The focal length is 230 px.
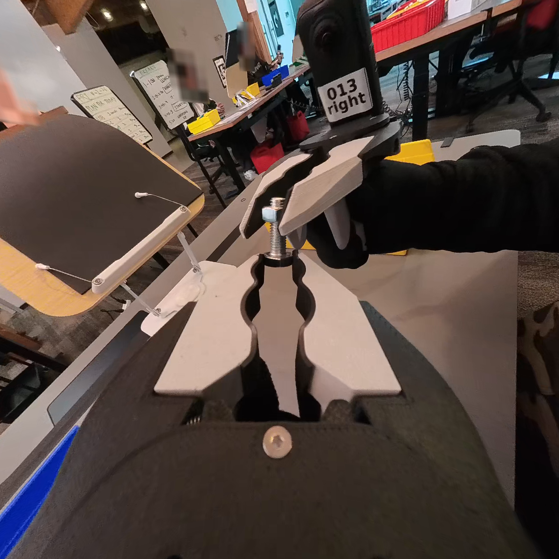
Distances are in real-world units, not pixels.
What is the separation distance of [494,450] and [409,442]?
0.853ft

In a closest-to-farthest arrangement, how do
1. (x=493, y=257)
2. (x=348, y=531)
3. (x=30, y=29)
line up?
1. (x=348, y=531)
2. (x=493, y=257)
3. (x=30, y=29)

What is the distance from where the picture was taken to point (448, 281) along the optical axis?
0.340 metres

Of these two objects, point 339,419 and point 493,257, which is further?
point 493,257

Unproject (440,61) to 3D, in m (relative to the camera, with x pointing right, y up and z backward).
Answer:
(1.341, 1.811, -1.952)

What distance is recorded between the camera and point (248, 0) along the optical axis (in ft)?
10.717

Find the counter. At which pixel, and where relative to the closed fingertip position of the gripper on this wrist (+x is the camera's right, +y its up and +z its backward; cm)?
(423, 302), offset (20.5, -4.8, -18.1)

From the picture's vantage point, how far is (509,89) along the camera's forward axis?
5.797 feet

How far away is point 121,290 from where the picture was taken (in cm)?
230.6

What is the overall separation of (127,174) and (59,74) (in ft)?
15.610

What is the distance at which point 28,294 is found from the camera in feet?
1.143

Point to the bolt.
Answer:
[277,239]

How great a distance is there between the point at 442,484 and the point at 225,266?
1.866ft

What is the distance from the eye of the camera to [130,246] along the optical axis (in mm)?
407

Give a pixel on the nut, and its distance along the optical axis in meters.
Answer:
[269,215], 0.124 meters

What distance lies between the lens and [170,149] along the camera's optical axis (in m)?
4.439

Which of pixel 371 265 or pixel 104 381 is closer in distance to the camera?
pixel 371 265

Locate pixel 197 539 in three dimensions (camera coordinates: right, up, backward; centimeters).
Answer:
(-1.3, -4.2, -3.8)

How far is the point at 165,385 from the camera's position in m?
0.064

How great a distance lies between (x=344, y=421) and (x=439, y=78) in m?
2.945
